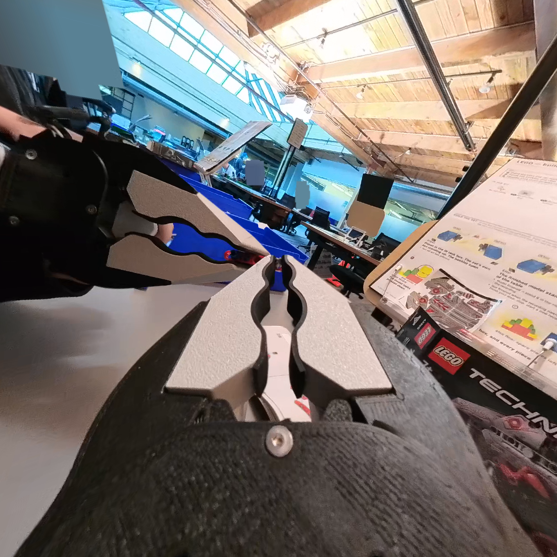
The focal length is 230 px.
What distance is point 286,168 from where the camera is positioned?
4896 mm

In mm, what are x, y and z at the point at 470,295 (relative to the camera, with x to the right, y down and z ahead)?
(321, 28, 391)

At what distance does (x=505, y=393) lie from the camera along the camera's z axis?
22.9 cm

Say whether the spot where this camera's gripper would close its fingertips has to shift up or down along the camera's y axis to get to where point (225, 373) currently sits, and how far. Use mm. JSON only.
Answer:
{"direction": "down", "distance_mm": 42}

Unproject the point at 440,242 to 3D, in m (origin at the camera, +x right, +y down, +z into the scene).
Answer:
(0.323, -0.071, 0.465)

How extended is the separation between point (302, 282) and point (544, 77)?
1.049m

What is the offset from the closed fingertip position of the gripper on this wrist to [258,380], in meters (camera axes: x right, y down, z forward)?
(-0.006, 0.046, -0.079)

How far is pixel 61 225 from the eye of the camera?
140mm

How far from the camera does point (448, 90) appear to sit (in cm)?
317.2

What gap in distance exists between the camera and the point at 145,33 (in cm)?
473.2

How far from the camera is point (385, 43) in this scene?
339.8cm

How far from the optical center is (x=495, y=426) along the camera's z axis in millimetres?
231

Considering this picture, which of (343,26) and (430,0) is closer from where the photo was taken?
(430,0)

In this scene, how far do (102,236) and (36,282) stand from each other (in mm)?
73

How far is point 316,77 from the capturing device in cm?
456.7

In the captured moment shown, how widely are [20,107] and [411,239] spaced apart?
1.215 meters

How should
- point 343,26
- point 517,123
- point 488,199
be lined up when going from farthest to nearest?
point 343,26, point 517,123, point 488,199

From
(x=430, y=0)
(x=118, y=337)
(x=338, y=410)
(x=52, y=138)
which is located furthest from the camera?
(x=430, y=0)

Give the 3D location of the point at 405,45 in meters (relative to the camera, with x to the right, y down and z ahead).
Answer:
(1.784, -3.280, 3.293)

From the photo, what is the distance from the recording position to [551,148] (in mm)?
2924

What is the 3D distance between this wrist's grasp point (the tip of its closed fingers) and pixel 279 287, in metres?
0.392

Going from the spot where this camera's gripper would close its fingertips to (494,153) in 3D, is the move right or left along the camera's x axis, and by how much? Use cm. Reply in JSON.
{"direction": "right", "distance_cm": 64.6}

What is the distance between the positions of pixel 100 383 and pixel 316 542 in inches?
8.88

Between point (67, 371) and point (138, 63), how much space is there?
714.1 centimetres

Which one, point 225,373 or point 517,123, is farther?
point 517,123

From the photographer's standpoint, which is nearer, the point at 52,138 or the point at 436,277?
the point at 52,138

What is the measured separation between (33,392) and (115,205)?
0.493 ft
